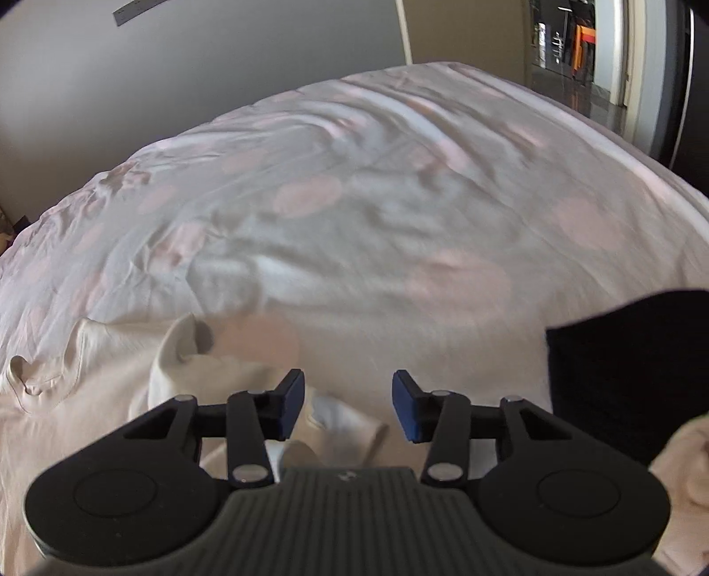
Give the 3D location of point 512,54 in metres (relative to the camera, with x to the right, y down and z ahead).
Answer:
(0.836, -1.243, 1.194)

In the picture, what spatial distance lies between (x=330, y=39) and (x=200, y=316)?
4.529 feet

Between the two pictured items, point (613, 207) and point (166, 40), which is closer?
point (613, 207)

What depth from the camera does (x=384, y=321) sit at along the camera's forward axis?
8.42 inches

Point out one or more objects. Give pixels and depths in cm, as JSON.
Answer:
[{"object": "black cloth", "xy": [629, 367], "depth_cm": 13.8}]

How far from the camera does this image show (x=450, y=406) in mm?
85

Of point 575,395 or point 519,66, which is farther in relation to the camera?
point 519,66

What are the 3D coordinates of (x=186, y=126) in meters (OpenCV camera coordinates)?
(-0.731, -0.779, 1.223)

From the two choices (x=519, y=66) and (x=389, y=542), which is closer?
(x=389, y=542)

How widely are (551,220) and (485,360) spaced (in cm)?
14.9

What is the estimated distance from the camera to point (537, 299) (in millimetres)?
194

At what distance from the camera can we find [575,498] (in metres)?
0.042

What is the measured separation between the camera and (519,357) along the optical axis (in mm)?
173

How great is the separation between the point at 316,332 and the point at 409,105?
44.4 centimetres

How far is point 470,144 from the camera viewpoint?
0.343 meters

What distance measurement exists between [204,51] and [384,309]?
1.470 m

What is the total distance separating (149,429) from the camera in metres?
0.071

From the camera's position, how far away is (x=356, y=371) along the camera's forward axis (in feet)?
0.643
